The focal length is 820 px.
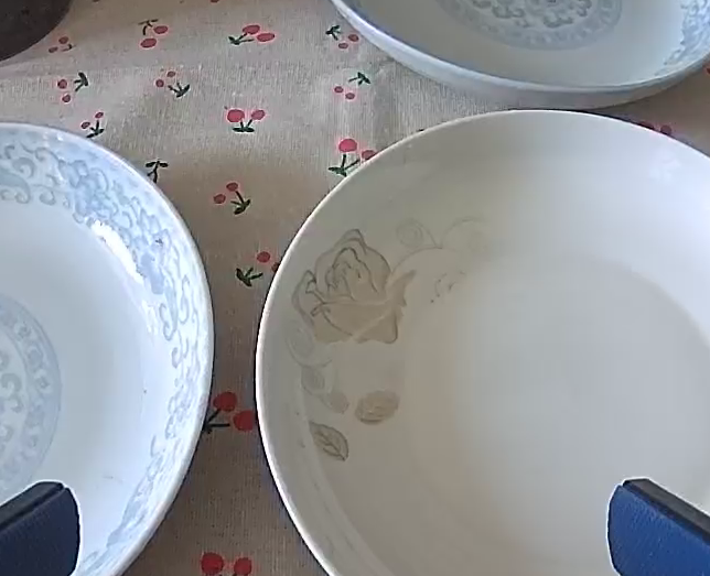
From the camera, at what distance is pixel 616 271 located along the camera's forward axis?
245 millimetres

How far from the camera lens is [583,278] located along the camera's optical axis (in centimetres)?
24.4

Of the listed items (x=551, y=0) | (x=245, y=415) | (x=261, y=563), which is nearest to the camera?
(x=261, y=563)

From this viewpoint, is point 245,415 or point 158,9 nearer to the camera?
point 245,415

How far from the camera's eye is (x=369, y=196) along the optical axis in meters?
0.238

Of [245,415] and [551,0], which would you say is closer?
[245,415]

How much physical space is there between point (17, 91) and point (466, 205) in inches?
6.88

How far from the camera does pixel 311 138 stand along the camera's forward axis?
27.5 centimetres

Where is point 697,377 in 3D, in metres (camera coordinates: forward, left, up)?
(0.228, -0.102, -0.026)

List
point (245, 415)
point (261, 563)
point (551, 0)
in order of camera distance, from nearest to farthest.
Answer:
point (261, 563), point (245, 415), point (551, 0)

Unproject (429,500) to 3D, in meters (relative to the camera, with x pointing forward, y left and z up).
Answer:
(0.211, -0.020, -0.056)

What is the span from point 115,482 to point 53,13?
20.0 cm

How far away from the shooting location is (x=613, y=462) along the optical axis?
21.5 cm

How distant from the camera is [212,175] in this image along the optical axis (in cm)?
26.8

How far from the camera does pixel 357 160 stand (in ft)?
0.887

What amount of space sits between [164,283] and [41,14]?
0.495 ft

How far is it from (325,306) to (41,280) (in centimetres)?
9.0

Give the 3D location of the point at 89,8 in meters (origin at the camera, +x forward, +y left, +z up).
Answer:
(0.315, 0.110, 0.117)

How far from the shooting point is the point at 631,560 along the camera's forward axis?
0.414 ft

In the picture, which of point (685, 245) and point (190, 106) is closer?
point (685, 245)

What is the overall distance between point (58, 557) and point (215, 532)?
8.8 centimetres

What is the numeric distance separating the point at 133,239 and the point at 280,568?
0.104 meters

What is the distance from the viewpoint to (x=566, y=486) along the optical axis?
8.34 inches
